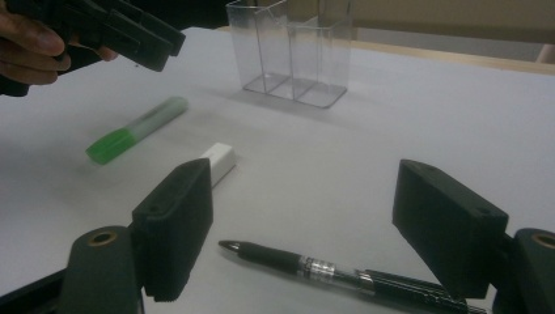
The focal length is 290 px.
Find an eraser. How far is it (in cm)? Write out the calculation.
Position in the image: (220, 153)
Edges: (207, 152), (227, 172)
Apparent span = √((227 - 207)² + (172 - 152)²) = 28 px
True span ≈ 2.4 cm
Depth = focal length · true span / apparent span = 290 · 2.4 / 28 = 24.9 cm
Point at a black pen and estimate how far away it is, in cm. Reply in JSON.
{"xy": [423, 293], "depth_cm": 14.7}
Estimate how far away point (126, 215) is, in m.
0.221
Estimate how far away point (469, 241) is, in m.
0.067
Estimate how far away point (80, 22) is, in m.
0.178
